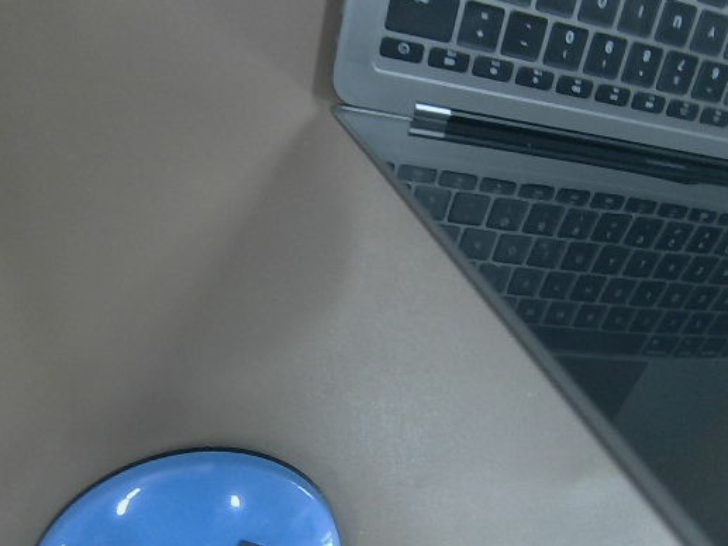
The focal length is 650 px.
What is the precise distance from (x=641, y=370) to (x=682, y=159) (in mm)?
225

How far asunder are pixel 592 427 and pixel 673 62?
0.24 m

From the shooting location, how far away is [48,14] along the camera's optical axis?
0.21 metres

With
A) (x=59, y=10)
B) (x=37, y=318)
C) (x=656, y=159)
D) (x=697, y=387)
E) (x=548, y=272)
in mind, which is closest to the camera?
(x=697, y=387)

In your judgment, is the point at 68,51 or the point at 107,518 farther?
the point at 107,518

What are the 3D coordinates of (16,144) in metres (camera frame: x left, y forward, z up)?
(0.118, 0.221, 0.044)

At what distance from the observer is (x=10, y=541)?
27.5 centimetres

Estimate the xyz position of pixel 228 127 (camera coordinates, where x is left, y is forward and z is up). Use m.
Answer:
(0.050, 0.240, 0.053)

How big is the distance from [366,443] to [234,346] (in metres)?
0.09

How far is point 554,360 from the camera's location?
10.1 cm

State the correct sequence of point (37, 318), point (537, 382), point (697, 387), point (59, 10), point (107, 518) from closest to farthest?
point (697, 387) < point (59, 10) < point (37, 318) < point (107, 518) < point (537, 382)

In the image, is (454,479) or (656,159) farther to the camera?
(454,479)

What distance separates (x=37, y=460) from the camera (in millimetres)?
266

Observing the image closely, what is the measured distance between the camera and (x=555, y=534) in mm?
377

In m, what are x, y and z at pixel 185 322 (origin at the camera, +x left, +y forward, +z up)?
(0.072, 0.263, -0.020)

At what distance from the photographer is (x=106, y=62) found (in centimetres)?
22.0

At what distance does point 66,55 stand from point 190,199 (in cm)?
6.3

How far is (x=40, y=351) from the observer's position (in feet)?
0.82

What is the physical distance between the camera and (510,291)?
4.82 inches

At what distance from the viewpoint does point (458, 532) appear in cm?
35.3

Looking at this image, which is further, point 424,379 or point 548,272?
point 424,379

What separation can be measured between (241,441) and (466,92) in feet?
0.58

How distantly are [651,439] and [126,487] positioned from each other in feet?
0.78
